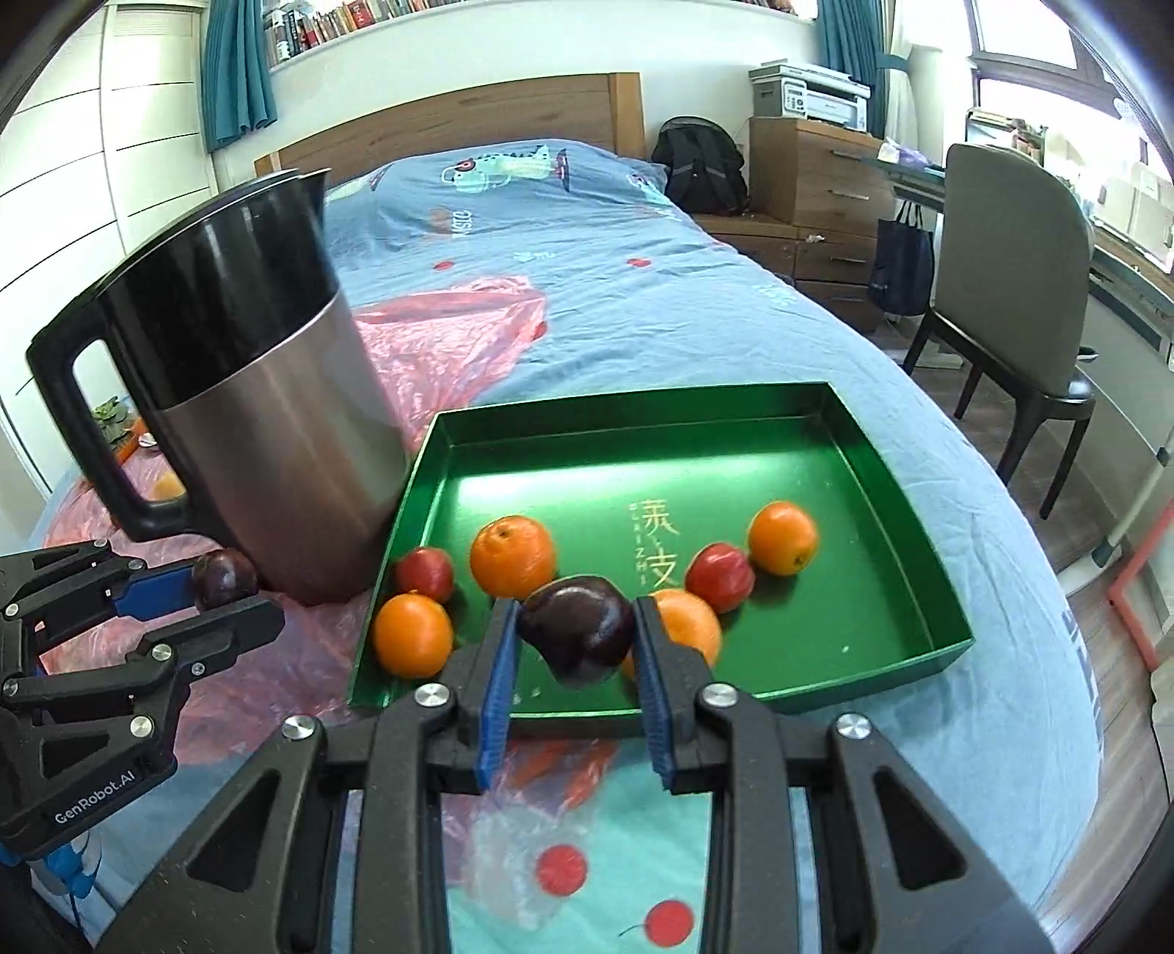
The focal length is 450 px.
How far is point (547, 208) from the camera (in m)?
1.017
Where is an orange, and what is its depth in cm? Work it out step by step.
Location: (511, 555)
Endpoints: (477, 581), (547, 533)
Span in the image = √((547 − 477)² + (581 − 533)²) = 85 px
Physical span ≈ 4.4 cm
Distance from the camera = focal length × physical span ÷ span in the image = 450 × 4.4 ÷ 85 = 23.3 cm
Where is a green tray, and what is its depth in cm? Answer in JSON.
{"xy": [654, 475], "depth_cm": 28.9}
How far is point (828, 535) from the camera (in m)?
0.235
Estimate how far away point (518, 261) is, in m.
0.712
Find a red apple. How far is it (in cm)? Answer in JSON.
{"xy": [719, 574], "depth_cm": 19.9}
